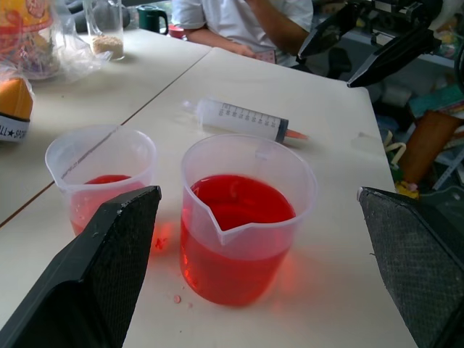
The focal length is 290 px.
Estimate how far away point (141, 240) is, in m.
0.083
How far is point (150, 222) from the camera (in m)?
0.093
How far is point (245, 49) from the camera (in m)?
0.946
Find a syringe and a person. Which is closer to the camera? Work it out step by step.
Syringe: pixel (243, 119), depth ≈ 40.6 cm
Person: pixel (240, 21), depth ≈ 94.8 cm
Depths: 40.6 < 94.8
Answer: syringe
